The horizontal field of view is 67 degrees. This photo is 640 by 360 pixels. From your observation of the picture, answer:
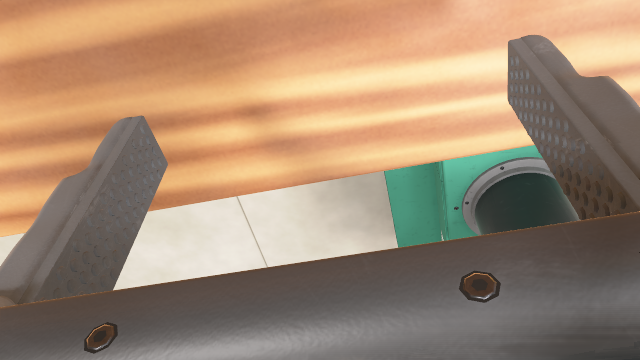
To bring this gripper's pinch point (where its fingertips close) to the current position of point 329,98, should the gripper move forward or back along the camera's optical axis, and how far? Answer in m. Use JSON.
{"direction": "forward", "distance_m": 0.059}

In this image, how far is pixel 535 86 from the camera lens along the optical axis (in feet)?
0.387

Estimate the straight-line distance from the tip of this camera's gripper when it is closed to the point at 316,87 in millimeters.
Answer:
58

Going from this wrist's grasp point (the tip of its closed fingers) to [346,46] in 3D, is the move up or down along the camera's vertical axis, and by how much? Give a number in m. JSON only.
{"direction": "up", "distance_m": 0.031}

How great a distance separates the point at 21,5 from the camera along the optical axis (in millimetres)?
187

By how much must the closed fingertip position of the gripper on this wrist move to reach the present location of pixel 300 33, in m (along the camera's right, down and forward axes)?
(-0.009, -0.035, 0.041)

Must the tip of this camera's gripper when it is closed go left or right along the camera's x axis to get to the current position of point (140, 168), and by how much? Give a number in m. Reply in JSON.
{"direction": "left", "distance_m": 0.054}

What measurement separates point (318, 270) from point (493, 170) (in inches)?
32.91

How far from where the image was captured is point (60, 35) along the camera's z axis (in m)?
0.194

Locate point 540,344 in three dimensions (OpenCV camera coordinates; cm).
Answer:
(2.3, 1.7, 5.1)

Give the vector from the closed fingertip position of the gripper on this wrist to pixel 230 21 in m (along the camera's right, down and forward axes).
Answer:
(-0.036, -0.039, 0.039)

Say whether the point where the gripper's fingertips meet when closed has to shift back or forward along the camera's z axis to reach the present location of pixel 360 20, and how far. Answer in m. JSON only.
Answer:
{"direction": "forward", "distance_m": 0.038}

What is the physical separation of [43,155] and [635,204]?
237 millimetres

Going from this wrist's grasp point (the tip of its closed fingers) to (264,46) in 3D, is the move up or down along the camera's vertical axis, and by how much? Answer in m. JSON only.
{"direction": "up", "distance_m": 0.031}

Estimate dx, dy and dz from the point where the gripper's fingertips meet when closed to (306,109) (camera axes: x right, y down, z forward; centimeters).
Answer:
(-0.7, -0.8, 6.2)

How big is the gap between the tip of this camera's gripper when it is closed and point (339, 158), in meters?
0.080

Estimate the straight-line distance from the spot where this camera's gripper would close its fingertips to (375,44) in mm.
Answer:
58

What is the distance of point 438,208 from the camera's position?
103.8 centimetres

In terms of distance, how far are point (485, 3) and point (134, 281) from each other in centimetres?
141.2

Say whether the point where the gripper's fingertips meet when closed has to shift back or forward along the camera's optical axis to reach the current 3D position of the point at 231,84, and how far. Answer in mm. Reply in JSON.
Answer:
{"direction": "forward", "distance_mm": 55}
